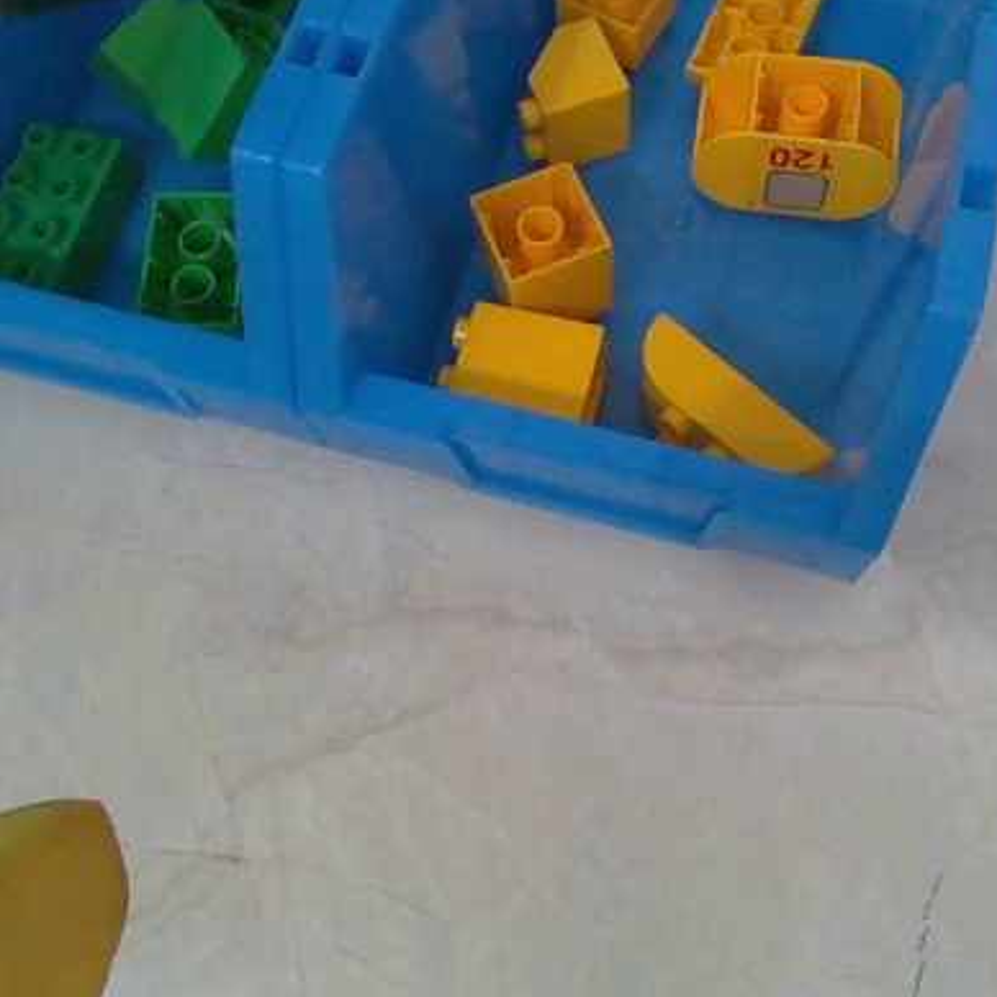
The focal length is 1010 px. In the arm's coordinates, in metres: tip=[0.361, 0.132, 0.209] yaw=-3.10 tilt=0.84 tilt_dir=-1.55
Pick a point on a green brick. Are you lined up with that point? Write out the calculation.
Green brick: pixel (188, 68)
Where the gripper would land, going straight down: (606, 868)
Error right in the image ~ -0.134 m
Error up in the image ~ 0.244 m
Image right, in the arm's axes = (cos(yaw), sin(yaw)) = (cos(-3.10), sin(-3.10)) = (-0.999, -0.042)
Image up, in the arm's axes = (-sin(yaw), cos(yaw)) = (0.042, -0.999)
Move = error right * image right + error up * image up = -0.134 * (-0.999, -0.042) + 0.244 * (0.042, -0.999) = (0.144, -0.238) m
Target = tip + move = (0.361, 0.132) + (0.144, -0.238) = (0.505, -0.106) m
Length of the move = sqrt(0.144**2 + (-0.238)**2) = 0.278 m
Lined up (within 0.02 m)? 0.278 >= 0.02, so no
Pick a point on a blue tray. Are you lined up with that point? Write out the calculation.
Blue tray: pixel (384, 119)
Where the gripper would land, going straight down: (606, 868)
Error right in the image ~ -0.052 m
Error up in the image ~ 0.167 m
Image right, in the arm's axes = (cos(yaw), sin(yaw)) = (cos(-3.10), sin(-3.10)) = (-0.999, -0.042)
Image up, in the arm's axes = (-sin(yaw), cos(yaw)) = (0.042, -0.999)
Move = error right * image right + error up * image up = -0.052 * (-0.999, -0.042) + 0.167 * (0.042, -0.999) = (0.059, -0.165) m
Target = tip + move = (0.361, 0.132) + (0.059, -0.165) = (0.420, -0.033) m
Length of the move = sqrt(0.059**2 + (-0.165)**2) = 0.175 m
Lined up (within 0.02 m)? 0.175 >= 0.02, so no
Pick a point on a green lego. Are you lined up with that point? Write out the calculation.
Green lego: pixel (52, 224)
Where the gripper would land, going straight down: (606, 868)
Error right in the image ~ -0.171 m
Error up in the image ~ 0.188 m
Image right, in the arm's axes = (cos(yaw), sin(yaw)) = (cos(-3.10), sin(-3.10)) = (-0.999, -0.042)
Image up, in the arm's axes = (-sin(yaw), cos(yaw)) = (0.042, -0.999)
Move = error right * image right + error up * image up = -0.171 * (-0.999, -0.042) + 0.188 * (0.042, -0.999) = (0.179, -0.181) m
Target = tip + move = (0.361, 0.132) + (0.179, -0.181) = (0.540, -0.049) m
Length of the move = sqrt(0.179**2 + (-0.181)**2) = 0.255 m
Lined up (within 0.02 m)? 0.255 >= 0.02, so no
